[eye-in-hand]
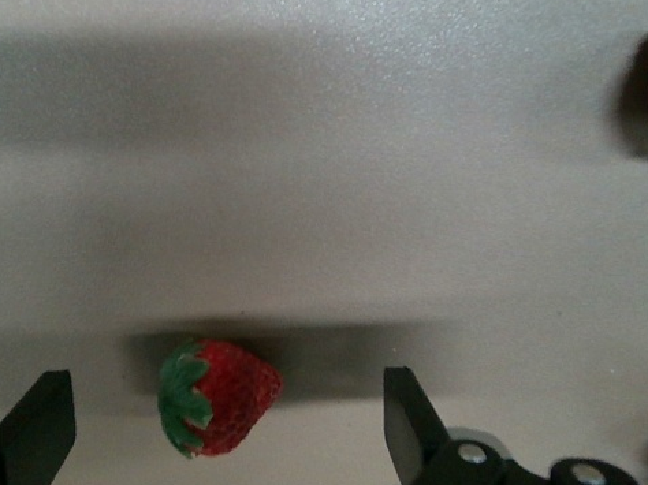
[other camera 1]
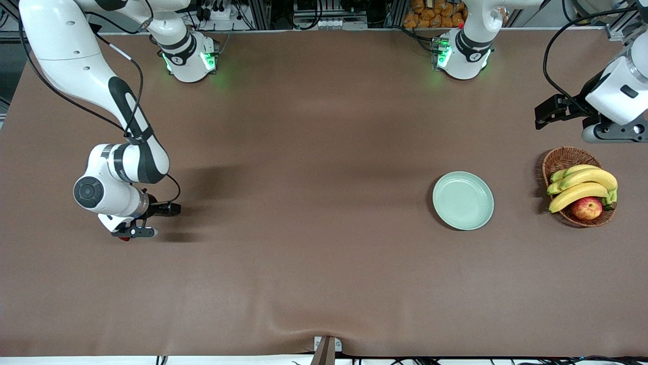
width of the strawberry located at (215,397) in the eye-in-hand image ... 3.0 cm
